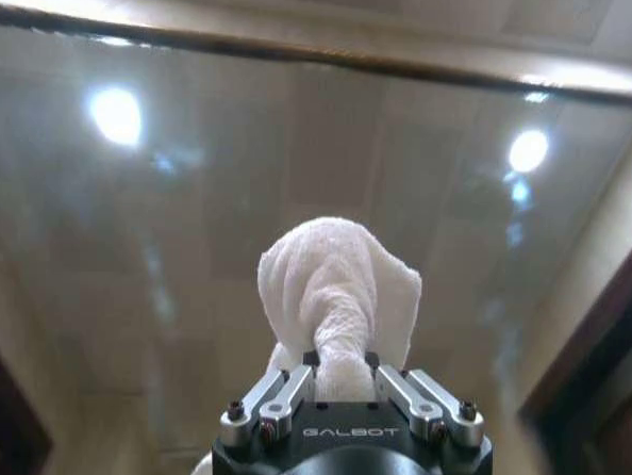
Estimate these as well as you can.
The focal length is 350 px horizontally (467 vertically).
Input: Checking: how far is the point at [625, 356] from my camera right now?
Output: Approximately 125.7 cm.
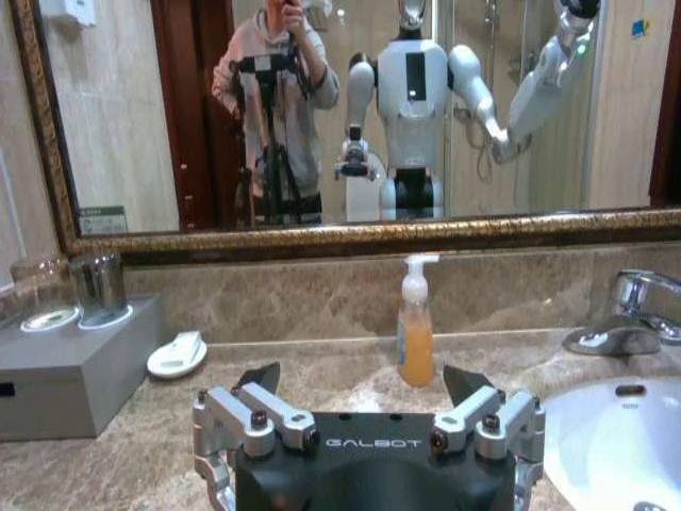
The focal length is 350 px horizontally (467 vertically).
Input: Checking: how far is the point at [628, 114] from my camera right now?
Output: Approximately 178.4 cm.
